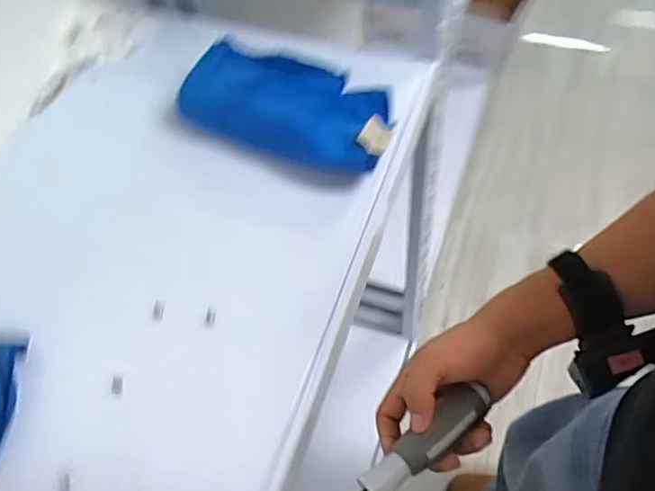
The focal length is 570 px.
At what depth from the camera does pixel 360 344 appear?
4.285ft

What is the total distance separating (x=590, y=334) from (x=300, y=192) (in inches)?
11.11

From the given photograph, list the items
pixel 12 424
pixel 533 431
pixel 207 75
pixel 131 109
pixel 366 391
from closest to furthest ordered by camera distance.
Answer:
pixel 12 424
pixel 207 75
pixel 131 109
pixel 533 431
pixel 366 391

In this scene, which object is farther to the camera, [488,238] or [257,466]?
[488,238]

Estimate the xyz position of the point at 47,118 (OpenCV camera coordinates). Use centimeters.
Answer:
(-30.3, -13.8, 63.7)

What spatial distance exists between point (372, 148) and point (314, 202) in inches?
3.05

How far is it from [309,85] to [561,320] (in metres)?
0.310

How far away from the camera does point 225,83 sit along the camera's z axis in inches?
22.14

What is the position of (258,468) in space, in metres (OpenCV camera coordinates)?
(-0.058, 0.188, 0.486)

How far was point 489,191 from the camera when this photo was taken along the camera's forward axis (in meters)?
1.716

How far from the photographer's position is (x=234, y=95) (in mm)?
560

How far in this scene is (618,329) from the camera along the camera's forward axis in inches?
16.70

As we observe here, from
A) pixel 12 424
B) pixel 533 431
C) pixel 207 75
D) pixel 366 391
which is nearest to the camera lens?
pixel 12 424

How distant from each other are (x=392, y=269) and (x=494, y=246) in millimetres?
342

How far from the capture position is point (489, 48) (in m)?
1.689

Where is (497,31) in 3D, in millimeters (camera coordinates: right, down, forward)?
(493, -621, 1650)

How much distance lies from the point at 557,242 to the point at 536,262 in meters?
0.081

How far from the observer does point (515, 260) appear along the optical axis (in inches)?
60.54

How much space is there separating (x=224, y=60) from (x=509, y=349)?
15.09 inches

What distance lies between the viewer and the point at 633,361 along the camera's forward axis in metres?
0.407

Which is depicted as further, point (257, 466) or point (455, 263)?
point (455, 263)

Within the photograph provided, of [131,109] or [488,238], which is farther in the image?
[488,238]

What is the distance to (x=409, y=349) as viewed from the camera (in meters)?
1.357
